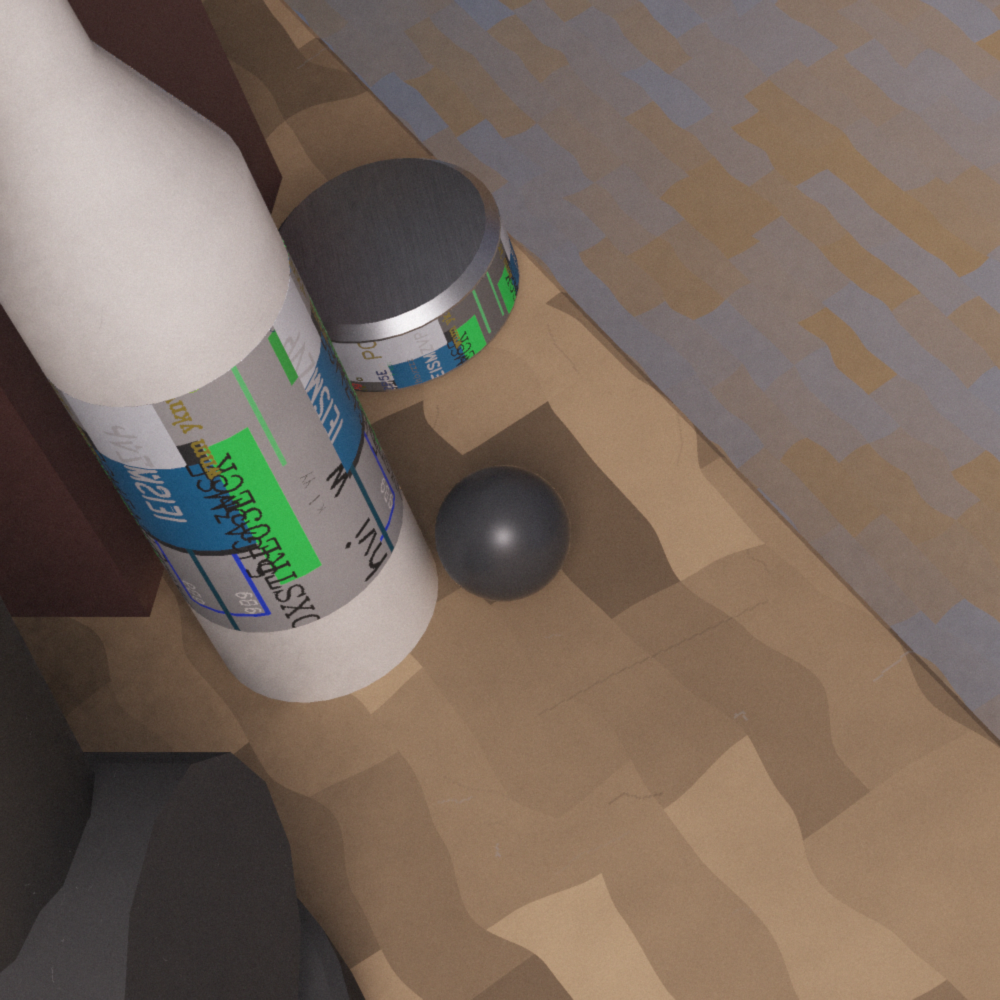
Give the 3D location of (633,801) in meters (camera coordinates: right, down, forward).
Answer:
(0.039, 0.089, 0.727)

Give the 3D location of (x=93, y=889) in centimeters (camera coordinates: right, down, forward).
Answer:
(-9.4, 9.0, 57.2)

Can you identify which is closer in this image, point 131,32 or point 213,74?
point 131,32

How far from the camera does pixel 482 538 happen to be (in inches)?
29.60

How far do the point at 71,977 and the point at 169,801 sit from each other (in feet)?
0.156

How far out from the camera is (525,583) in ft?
2.491

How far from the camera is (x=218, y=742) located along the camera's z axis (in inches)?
30.66

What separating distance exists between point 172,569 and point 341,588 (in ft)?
0.167

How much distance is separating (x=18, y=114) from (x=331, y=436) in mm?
144

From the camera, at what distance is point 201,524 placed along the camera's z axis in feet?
2.316

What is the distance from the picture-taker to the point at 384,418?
2.768 ft

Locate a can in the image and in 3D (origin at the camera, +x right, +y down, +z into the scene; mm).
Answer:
(404,269), at (-32, -78, 835)

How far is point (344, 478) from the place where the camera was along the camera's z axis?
0.720 meters

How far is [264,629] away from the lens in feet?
2.452

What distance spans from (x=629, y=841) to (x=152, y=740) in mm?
165

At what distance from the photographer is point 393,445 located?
0.835 meters

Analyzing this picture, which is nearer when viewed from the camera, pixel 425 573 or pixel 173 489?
pixel 173 489

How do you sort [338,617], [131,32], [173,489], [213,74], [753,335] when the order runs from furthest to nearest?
1. [753,335]
2. [213,74]
3. [131,32]
4. [338,617]
5. [173,489]
